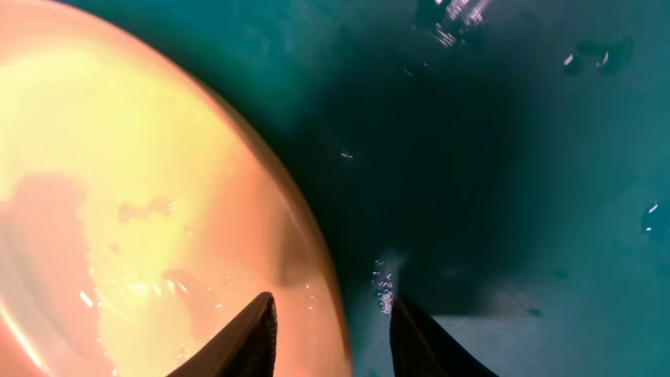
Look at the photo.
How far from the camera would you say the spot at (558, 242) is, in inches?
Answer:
3.3
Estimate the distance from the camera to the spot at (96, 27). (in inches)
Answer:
3.9
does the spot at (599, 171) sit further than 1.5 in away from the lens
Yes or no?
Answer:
yes
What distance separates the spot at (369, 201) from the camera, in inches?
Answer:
3.7
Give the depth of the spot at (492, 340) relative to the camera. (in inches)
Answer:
3.8
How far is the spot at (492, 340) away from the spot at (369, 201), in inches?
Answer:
2.1
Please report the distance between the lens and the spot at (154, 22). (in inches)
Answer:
3.9
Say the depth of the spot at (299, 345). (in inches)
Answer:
4.3
